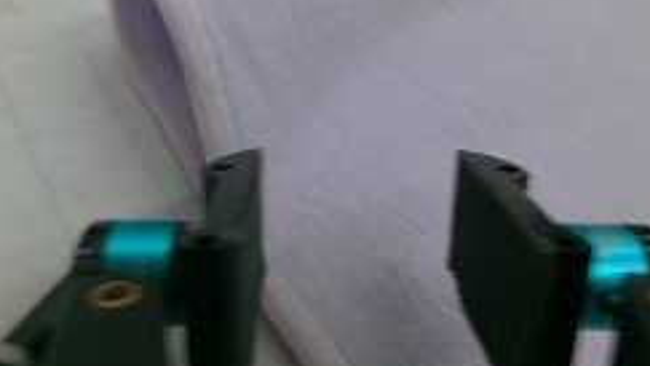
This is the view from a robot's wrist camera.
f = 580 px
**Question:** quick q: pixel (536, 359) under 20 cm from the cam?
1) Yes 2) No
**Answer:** 1

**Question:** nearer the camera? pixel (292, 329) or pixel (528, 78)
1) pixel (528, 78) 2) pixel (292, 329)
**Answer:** 2

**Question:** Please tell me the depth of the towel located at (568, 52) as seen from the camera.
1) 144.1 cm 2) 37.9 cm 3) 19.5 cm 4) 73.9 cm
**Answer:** 3

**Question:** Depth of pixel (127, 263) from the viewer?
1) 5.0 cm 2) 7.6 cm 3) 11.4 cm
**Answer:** 2

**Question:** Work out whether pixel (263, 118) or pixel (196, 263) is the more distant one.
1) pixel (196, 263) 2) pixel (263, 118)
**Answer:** 2

